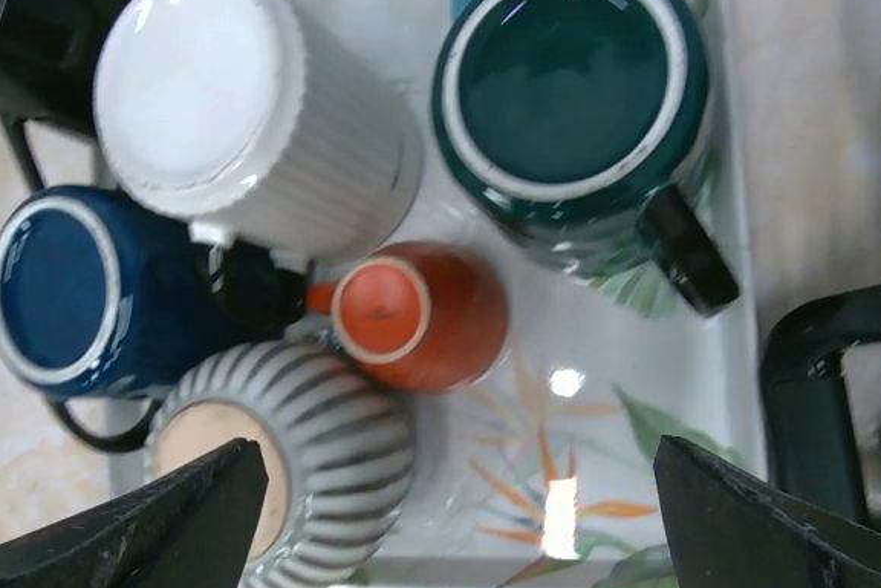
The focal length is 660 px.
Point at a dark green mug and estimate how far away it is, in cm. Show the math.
Position in the image: (572, 69)
Opposite edges: (450, 170), (708, 137)
Size in pixels = sqrt((708 - 450)**2 + (170 - 137)**2) = 260 px
Actual size ~ 7.5 cm
Distance from the camera = focal length * actual size / size in pixels = 660 * 7.5 / 260 = 19.0 cm
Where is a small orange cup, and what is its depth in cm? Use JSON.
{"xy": [415, 307], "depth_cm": 23.4}
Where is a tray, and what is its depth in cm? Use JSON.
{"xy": [531, 516], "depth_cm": 27.6}
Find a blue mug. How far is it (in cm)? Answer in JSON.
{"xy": [109, 314], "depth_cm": 23.6}
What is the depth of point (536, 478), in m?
0.276
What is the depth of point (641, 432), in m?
0.263
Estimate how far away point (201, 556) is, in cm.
11.4
